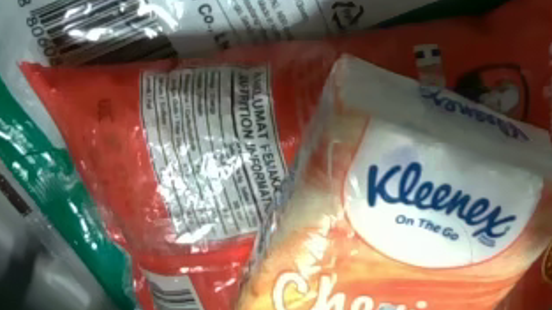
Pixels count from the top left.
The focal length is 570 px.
<question>Between the point at 147,83 and the point at 404,265, how far is it (inches)?</question>
<answer>2.8 inches</answer>
<question>Compute the depth of the point at 154,217 in camera coordinates. Use inches.</question>
<answer>5.6 inches</answer>
<question>Which one is deeper in the image, the point at 150,6 or the point at 387,208?</question>
<answer>The point at 150,6</answer>
<question>i need the depth for the point at 487,136
Use inches.</question>
<answer>4.1 inches</answer>
<question>How far back from the lens is the point at 404,265 (inches)?</question>
<answer>4.2 inches</answer>
<question>Nearer to camera: the point at 147,83, or the point at 304,259?</question>
<answer>The point at 304,259</answer>
